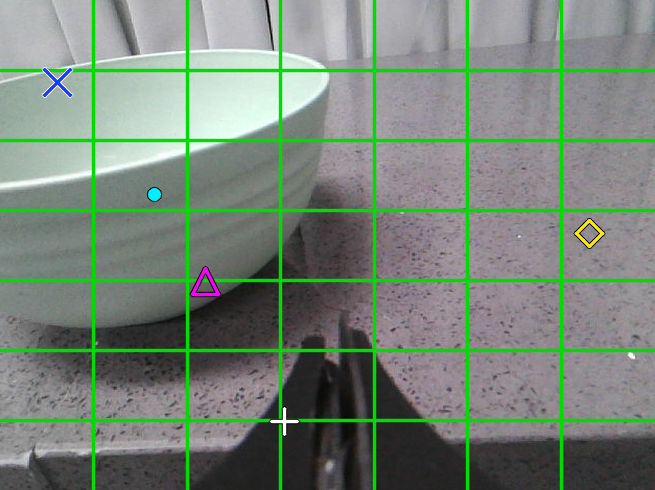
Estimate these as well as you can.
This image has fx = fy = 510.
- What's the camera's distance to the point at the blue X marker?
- 0.298 meters
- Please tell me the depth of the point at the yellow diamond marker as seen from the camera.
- 0.277 meters
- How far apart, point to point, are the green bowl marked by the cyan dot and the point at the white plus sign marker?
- 0.102 meters
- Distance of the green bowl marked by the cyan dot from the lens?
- 0.159 meters
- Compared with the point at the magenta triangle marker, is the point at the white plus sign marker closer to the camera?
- yes
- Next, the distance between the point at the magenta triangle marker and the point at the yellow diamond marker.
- 0.204 meters
